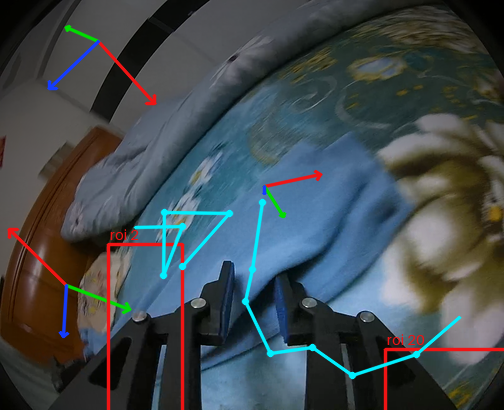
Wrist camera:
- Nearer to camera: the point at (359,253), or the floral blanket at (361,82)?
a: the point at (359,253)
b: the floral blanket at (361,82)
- a
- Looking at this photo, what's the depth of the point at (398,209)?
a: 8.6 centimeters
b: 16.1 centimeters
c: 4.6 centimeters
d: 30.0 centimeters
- a
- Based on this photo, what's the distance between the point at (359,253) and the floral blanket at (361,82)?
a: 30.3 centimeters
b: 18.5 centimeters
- b
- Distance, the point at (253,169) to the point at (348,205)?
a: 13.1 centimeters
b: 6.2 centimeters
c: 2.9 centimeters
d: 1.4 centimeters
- a
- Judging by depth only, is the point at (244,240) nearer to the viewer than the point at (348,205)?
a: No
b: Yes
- a
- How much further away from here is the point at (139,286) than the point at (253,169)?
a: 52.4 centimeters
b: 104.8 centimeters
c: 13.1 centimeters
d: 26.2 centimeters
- c
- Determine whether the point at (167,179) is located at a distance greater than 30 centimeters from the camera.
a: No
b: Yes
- b
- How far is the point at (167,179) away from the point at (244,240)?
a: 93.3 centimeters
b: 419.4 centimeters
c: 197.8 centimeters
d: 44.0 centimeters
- d
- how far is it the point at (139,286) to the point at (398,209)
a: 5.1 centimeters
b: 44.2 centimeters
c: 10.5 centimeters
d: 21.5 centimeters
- b
